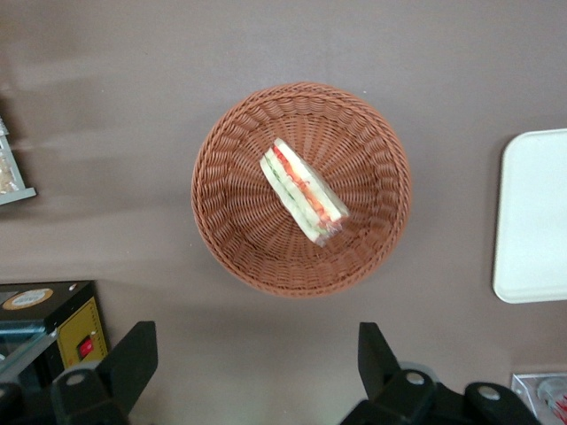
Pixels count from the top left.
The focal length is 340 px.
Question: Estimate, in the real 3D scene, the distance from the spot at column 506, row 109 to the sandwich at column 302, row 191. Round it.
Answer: About 31 cm

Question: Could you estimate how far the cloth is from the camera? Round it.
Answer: Cloth not visible

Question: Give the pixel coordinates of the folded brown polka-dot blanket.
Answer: Not found

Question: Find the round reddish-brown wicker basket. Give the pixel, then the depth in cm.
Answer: column 222, row 222, 50 cm

